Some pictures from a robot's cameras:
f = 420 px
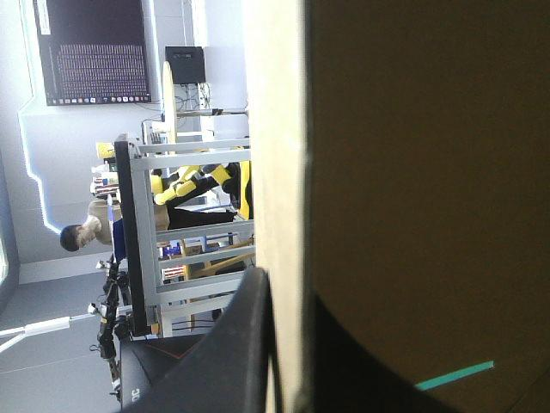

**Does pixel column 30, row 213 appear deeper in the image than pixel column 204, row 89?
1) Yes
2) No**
1

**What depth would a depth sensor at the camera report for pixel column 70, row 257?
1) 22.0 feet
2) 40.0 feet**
1

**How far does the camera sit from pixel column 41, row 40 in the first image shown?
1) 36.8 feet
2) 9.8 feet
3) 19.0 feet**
3

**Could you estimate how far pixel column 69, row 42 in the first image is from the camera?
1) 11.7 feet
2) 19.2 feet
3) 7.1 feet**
2

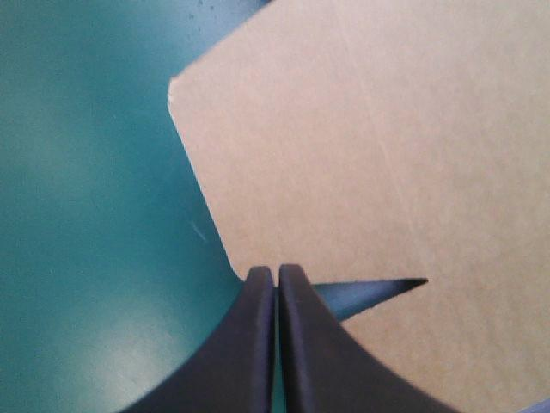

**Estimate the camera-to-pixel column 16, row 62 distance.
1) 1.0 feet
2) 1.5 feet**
1

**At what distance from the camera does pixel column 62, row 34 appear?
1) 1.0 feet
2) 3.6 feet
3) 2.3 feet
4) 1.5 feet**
1

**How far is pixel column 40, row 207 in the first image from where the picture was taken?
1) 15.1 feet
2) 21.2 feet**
2

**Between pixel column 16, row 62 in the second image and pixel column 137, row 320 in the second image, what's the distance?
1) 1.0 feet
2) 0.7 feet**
2

